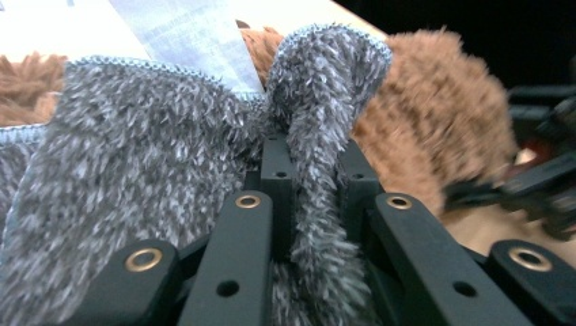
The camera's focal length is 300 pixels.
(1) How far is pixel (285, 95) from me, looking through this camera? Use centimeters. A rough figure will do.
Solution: 11
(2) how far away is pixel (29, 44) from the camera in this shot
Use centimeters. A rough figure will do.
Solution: 29
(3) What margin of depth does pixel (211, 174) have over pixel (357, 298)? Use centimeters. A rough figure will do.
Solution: 6
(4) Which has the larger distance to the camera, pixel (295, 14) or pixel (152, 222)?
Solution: pixel (295, 14)
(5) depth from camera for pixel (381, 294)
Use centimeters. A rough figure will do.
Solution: 7
